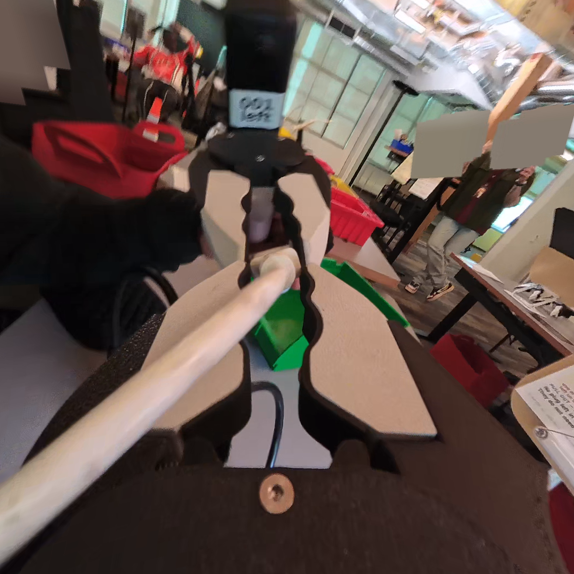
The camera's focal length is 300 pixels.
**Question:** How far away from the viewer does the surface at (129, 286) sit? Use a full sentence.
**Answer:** The range from the camera to the surface at (129, 286) is 17.4 in.

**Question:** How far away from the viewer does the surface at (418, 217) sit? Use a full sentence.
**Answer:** The range from the camera to the surface at (418, 217) is 133.6 in.

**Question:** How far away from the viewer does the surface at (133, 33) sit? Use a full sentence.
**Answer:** The range from the camera to the surface at (133, 33) is 127.0 in.

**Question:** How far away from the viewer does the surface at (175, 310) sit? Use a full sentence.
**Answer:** The range from the camera to the surface at (175, 310) is 3.8 in.

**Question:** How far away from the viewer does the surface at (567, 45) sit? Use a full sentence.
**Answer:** The range from the camera to the surface at (567, 45) is 122.4 in.

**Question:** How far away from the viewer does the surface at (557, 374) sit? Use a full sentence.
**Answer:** The range from the camera to the surface at (557, 374) is 15.3 in.

